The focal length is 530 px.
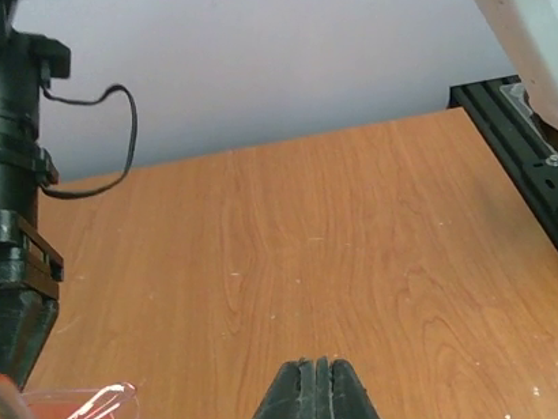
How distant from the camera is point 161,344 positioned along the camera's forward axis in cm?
50.7

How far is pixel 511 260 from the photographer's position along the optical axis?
50.0cm

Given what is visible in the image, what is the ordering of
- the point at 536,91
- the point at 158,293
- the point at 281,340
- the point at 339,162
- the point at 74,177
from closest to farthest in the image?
1. the point at 536,91
2. the point at 281,340
3. the point at 158,293
4. the point at 339,162
5. the point at 74,177

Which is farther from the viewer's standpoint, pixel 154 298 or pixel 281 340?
pixel 154 298

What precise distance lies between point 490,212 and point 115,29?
521 mm

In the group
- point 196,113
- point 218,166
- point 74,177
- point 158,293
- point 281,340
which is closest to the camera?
point 281,340

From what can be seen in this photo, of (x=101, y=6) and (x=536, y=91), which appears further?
(x=101, y=6)

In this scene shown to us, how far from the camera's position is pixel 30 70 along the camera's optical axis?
0.270 metres

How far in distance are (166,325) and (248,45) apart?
39.4cm

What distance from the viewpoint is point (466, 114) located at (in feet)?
2.325

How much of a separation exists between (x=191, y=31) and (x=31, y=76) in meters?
0.468

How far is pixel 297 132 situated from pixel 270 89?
0.081 meters

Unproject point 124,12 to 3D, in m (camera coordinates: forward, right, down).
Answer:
(0.690, -0.198, -0.253)

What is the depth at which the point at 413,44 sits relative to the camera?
0.729 meters

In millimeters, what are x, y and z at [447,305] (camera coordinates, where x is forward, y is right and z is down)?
(475, 152, 87)

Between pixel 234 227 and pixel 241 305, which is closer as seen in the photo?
pixel 241 305

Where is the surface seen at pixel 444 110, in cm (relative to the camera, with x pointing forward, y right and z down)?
(72.8, 23.1, -13.7)

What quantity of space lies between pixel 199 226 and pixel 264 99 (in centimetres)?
23.4

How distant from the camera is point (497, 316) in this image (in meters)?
0.455

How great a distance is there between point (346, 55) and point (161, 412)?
515mm

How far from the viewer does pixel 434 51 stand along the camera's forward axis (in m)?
0.735

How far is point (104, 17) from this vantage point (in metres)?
0.692

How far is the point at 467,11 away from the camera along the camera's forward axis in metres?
0.704
